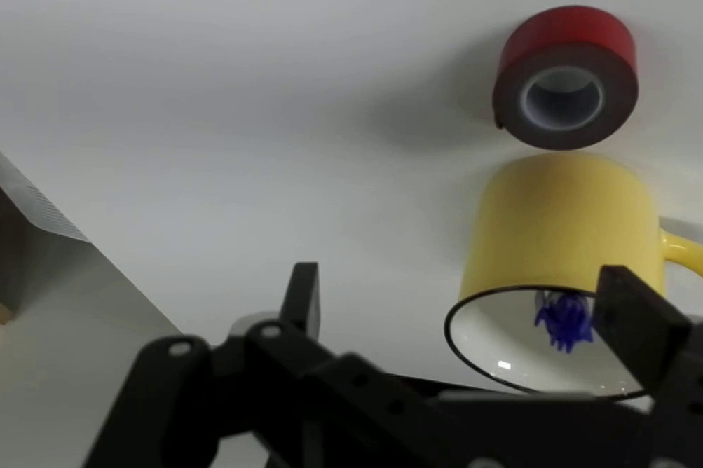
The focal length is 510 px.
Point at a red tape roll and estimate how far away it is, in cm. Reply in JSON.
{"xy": [565, 94], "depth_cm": 22.4}
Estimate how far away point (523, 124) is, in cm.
21.4
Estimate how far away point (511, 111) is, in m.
0.212
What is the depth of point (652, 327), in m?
0.129
